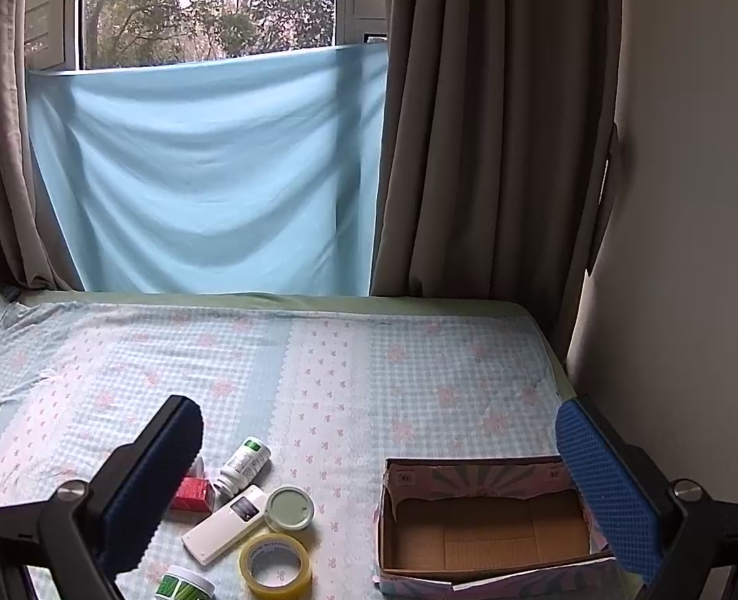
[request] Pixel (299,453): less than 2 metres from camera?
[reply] yes
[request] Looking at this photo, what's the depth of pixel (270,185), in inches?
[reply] Somewhere near 45.1 inches.
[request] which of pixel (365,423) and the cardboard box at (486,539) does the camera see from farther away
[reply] That's pixel (365,423).
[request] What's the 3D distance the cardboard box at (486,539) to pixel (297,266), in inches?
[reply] They're about 38.0 inches apart.
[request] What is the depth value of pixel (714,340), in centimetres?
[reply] I'd estimate 53.4 centimetres.
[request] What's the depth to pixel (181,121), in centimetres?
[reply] Its depth is about 104.1 centimetres.
